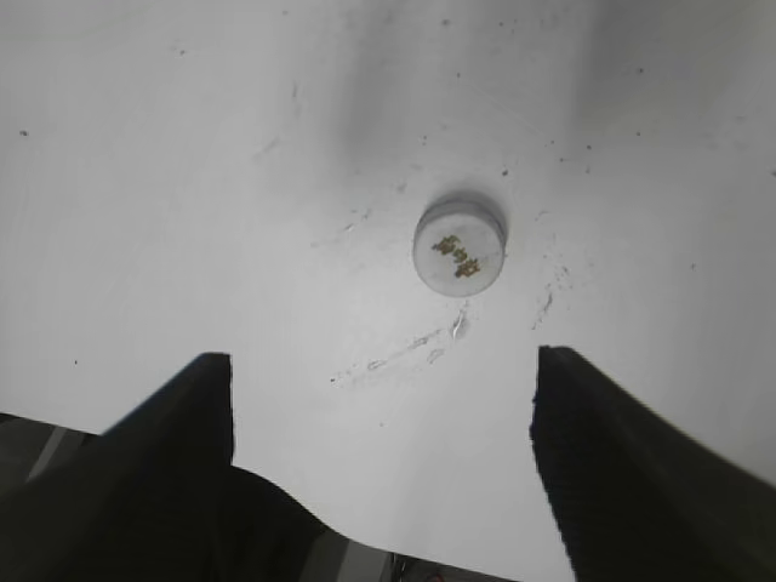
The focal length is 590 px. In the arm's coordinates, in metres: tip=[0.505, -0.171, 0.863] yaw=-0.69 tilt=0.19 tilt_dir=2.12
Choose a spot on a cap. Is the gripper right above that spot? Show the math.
Cap: pixel (460, 249)
Going straight down, the gripper lands at: (421, 270)
Error right in the image ≈ 0.012 m
Error up in the image ≈ 0.007 m
Image right, in the arm's axes = (cos(yaw), sin(yaw)) = (cos(-0.69), sin(-0.69)) = (0.771, -0.637)
Image up, in the arm's axes = (-sin(yaw), cos(yaw)) = (0.637, 0.771)
Move = error right × image right + error up × image up = 0.012 × (0.771, -0.637) + 0.007 × (0.637, 0.771) = (0.014, -0.002) m
New position = tip + move = (0.505, -0.171) + (0.014, -0.002) = (0.519, -0.173) m
Length of the move = √(0.014² + (-0.002)²) = 0.014 m
Lined up (within 0.02 m)? 0.014 < 0.02, so yes
